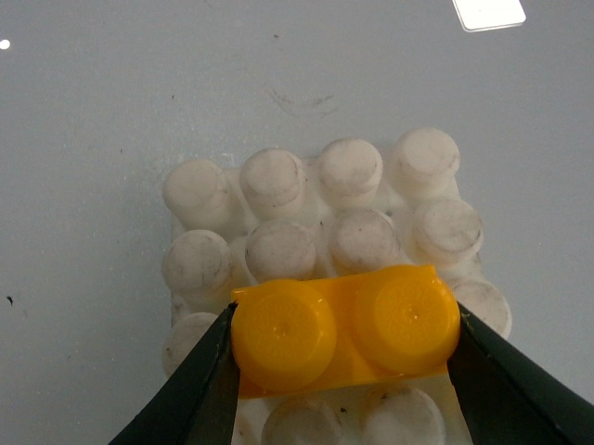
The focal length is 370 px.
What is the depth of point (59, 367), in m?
0.153
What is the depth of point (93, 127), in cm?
19.7
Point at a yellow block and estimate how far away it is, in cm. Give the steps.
Pixel: (384, 324)
Endpoints: (232, 343), (458, 316)
Apparent size = √((458 - 232)² + (343 - 316)²) = 228 px
Physical size ≈ 5.3 cm
Depth = focal length · physical size / apparent size = 370 · 5.3 / 228 = 8.6 cm
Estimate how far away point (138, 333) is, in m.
0.156
